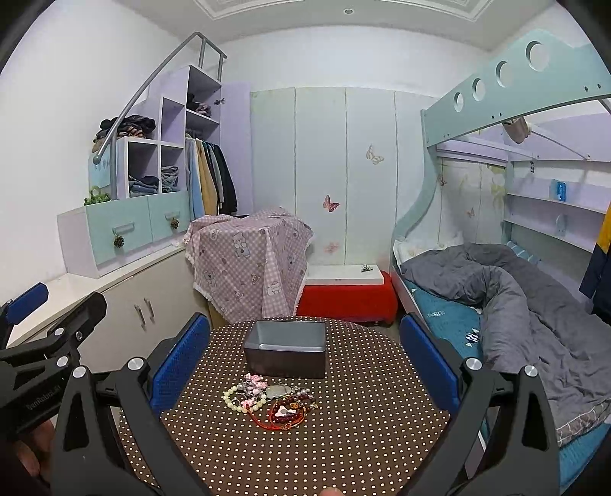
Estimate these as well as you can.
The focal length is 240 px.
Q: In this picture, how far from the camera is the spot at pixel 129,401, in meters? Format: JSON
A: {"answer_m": 0.044}
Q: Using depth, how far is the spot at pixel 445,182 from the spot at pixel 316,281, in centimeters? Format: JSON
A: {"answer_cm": 129.0}
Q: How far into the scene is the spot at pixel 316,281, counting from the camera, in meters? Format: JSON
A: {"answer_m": 1.643}
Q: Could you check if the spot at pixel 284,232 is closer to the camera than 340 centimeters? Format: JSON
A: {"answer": true}
